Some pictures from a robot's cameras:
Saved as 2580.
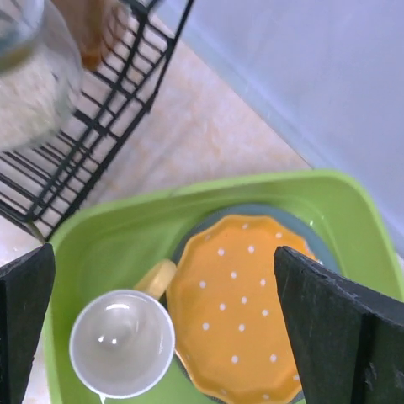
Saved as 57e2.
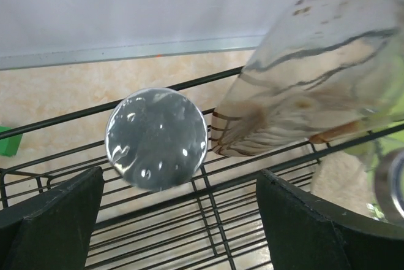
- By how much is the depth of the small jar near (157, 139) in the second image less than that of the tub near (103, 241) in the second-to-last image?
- 0.242 m.
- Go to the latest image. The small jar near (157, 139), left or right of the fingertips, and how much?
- Left by 0.011 m.
